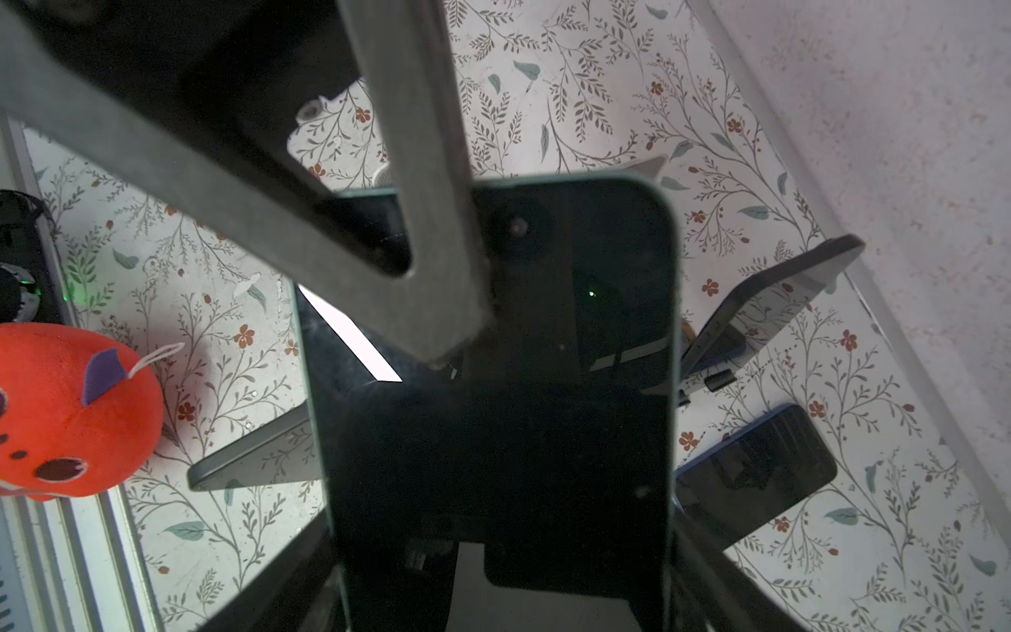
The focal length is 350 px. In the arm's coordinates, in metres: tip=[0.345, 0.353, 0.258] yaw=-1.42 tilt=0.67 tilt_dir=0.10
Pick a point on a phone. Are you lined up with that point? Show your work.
Phone: at (546, 410)
Where the gripper would land if lowered straight down: (497, 507)
Offset right in the picture ≈ 0.009 m
Offset up in the picture ≈ 0.026 m
Picture right, in the arm's axes = (cos(yaw), sin(yaw)) = (cos(-1.42), sin(-1.42)) = (0.150, -0.989)
Picture up, in the arm's axes = (-sin(yaw), cos(yaw)) = (0.989, 0.150)
Move = offset right · picture right + offset up · picture up = 0.009 · (0.150, -0.989) + 0.026 · (0.989, 0.150) = (0.027, -0.005) m
Target = tip + move = (0.345, 0.353) + (0.027, -0.005) = (0.372, 0.348) m
Distance to move = √(0.027² + (-0.005)²) = 0.027 m
Lined up (within 0.02 m)? 0.027 ≥ 0.02, so no
